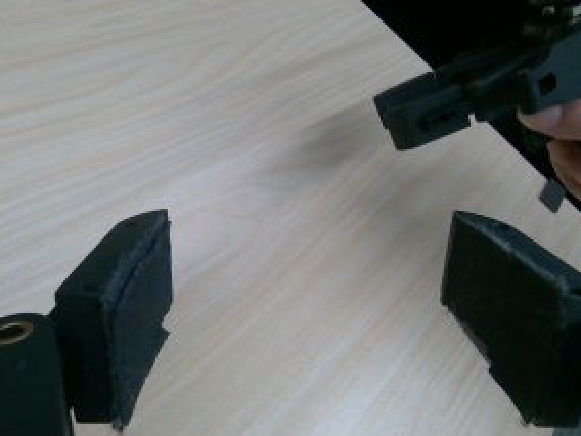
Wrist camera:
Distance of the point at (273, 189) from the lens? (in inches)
Roughly 12.1 in.
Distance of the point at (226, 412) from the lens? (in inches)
Roughly 8.7 in.
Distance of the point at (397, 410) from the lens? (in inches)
Roughly 10.3 in.
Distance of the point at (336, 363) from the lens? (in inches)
Roughly 10.2 in.
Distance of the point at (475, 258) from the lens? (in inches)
Roughly 3.6 in.
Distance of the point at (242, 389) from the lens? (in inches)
Roughly 9.1 in.
